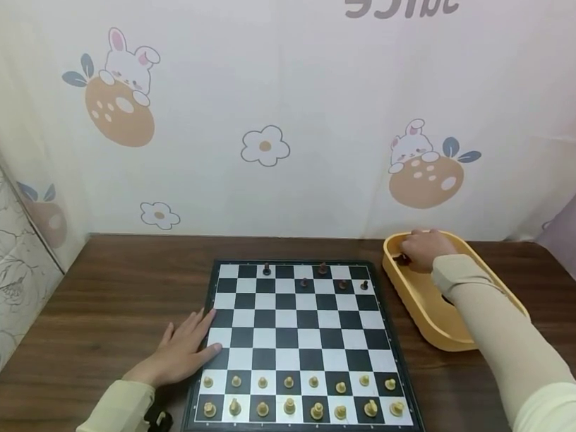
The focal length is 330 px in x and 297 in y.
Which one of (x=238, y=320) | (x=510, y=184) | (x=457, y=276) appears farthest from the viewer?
(x=510, y=184)

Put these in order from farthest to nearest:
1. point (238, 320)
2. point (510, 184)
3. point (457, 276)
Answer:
point (510, 184)
point (238, 320)
point (457, 276)

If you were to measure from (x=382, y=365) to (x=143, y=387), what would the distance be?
33.3cm

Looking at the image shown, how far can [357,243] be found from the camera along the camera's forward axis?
29.05 inches

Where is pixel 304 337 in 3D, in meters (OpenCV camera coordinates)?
(0.025, 0.214, 0.530)

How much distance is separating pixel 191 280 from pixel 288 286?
0.185 metres

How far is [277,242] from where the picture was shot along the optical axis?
2.338 feet

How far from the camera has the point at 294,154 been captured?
59.0 cm

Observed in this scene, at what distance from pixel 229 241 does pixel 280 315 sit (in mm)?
223

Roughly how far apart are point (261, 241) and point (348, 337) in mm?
276

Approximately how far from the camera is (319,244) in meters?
0.722

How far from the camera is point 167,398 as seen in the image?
0.457 m

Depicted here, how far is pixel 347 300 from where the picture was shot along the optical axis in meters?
0.586

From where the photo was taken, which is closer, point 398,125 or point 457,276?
point 457,276

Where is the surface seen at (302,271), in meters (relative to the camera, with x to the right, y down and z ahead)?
(0.027, 0.116, 0.634)

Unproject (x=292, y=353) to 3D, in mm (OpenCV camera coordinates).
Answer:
(6, 234, 511)

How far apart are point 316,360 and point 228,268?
239mm

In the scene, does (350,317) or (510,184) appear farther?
(510,184)

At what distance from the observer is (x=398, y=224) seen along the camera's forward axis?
718mm

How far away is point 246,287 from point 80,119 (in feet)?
1.445

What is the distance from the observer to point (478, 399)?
48.2 centimetres

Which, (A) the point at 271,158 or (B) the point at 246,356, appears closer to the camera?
(B) the point at 246,356

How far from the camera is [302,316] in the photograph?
56.2cm
